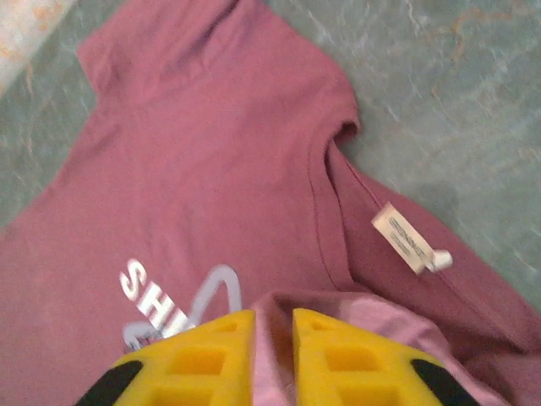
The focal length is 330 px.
Is the spot at <513, 41> nearer to the camera than the shirt at <194, 169>, or the other way round?
the spot at <513, 41>
Depth reading at the spot at <522, 304>?
approximately 17.9 cm
Can you tell me whether the spot at <407, 153> or the spot at <303, 323> is closer to the camera?
the spot at <303, 323>
Work out how far the spot at <420, 290> is from the camera's viewpoint.
approximately 19.7 cm
Check: the spot at <383, 244> nearer than 30 cm to camera?
yes
Estimate how far from the lens the spot at <355, 274> is.
approximately 21.6 cm
